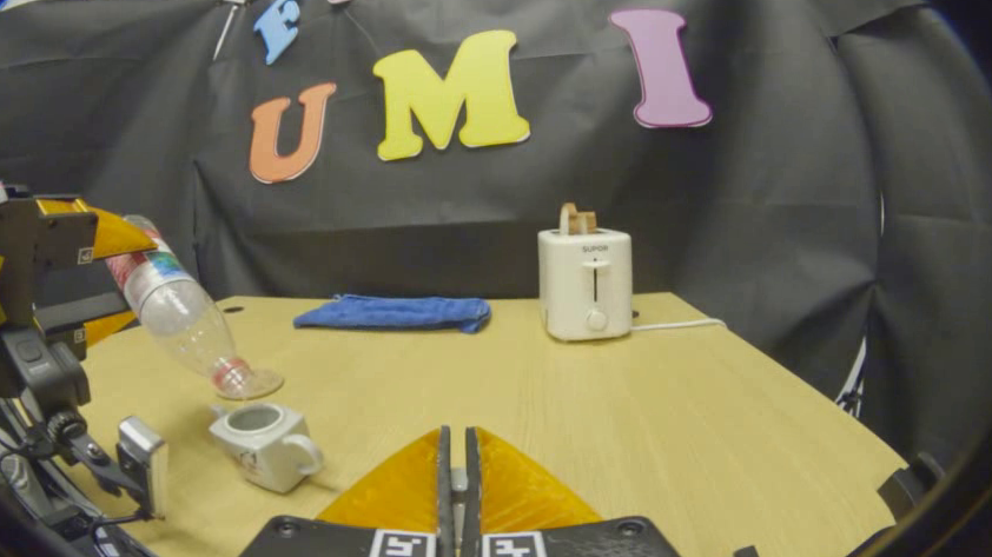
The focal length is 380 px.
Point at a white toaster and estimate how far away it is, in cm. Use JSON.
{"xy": [583, 257], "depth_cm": 48.6}
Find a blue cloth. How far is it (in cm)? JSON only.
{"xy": [352, 312], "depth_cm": 67.0}
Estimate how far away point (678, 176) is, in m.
0.603
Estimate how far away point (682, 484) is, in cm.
18.5
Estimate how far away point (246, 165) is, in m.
0.954
